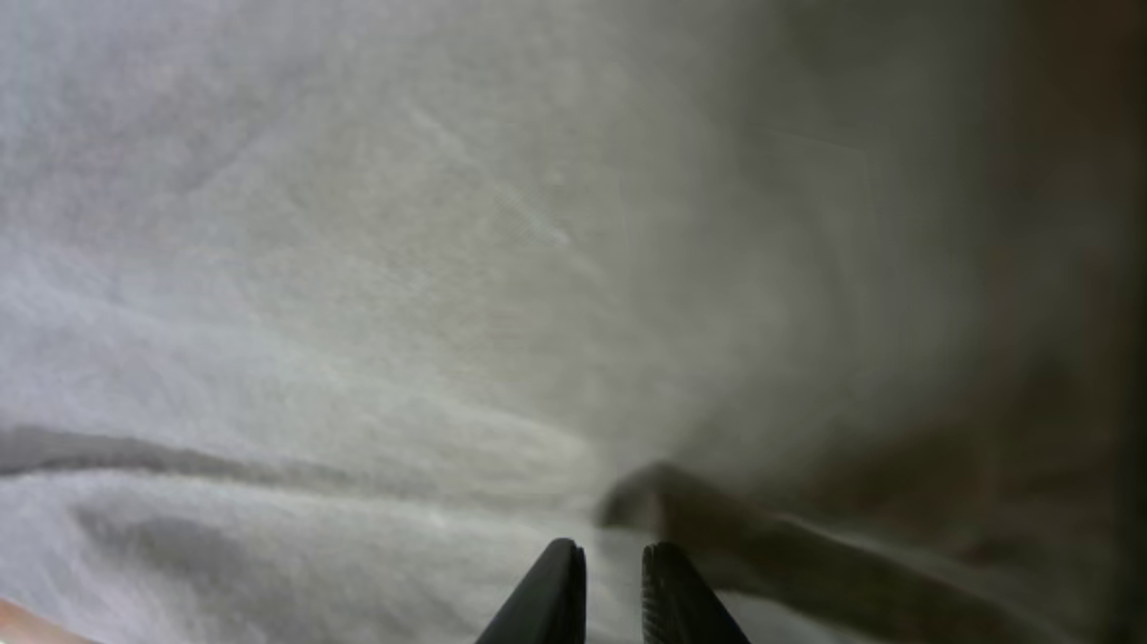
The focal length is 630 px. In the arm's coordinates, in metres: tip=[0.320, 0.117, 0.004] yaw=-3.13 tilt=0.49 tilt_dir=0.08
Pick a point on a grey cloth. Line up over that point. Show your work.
Grey cloth: pixel (452, 253)
Spot straight below the gripper: (653, 513)
Error right in the picture ≈ -0.040 m
Error up in the picture ≈ 0.039 m
Picture right, in the arm's axes = (cos(yaw), sin(yaw)) = (cos(-3.13), sin(-3.13)) = (-1.000, -0.012)
Picture up, in the arm's axes = (-sin(yaw), cos(yaw)) = (0.012, -1.000)
Move = error right × picture right + error up × picture up = -0.040 × (-1.000, -0.012) + 0.039 × (0.012, -1.000) = (0.040, -0.039) m
Goal = tip + move = (0.320, 0.117) + (0.040, -0.039) = (0.360, 0.078) m
Distance to move = √(0.040² + (-0.039)²) = 0.056 m
Already lined up (within 0.02 m)? 0.056 ≥ 0.02, so no
